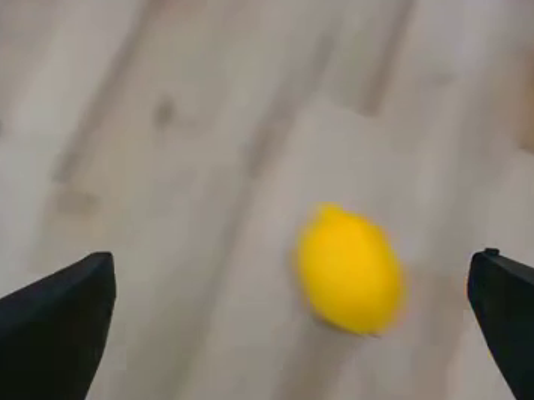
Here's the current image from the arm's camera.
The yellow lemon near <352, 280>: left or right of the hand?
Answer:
right
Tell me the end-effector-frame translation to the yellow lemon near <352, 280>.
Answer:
right by 0.039 m, down by 0.067 m, forward by 0.111 m
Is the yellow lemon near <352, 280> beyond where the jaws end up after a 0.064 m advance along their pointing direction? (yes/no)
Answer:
yes
